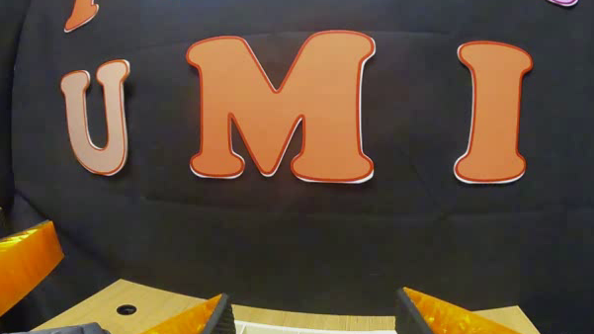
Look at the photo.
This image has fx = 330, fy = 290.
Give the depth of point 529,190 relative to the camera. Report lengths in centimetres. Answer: Approximately 51.0 centimetres
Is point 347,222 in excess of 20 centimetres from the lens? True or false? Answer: True
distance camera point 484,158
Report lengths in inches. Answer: Approximately 20.4 inches
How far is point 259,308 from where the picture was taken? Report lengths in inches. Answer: Approximately 27.9 inches
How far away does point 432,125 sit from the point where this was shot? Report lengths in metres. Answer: Approximately 0.530 metres
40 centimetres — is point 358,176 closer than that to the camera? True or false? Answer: False
